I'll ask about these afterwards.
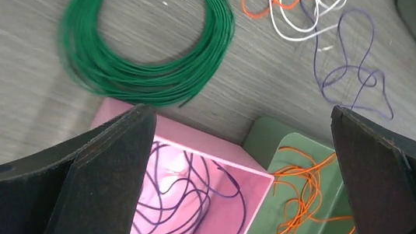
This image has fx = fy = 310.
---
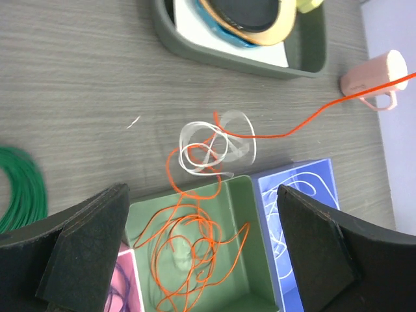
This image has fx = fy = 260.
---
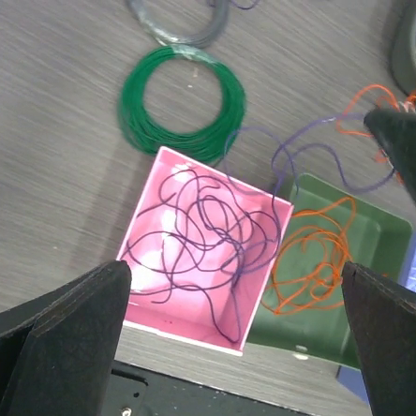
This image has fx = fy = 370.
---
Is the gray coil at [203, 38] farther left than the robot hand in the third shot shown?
yes
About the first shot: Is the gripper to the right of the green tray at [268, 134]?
no
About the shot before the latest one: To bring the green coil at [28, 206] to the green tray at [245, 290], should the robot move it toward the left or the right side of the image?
right
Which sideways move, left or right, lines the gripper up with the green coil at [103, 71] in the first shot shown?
left
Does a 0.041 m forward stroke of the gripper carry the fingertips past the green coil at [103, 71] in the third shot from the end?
no
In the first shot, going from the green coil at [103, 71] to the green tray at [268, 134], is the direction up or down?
down
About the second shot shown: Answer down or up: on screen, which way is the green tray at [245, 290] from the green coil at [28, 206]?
down
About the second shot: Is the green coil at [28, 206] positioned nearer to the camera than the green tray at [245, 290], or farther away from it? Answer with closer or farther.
closer
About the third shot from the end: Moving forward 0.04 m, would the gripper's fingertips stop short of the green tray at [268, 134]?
yes
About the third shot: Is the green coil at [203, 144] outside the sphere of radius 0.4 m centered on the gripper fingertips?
no
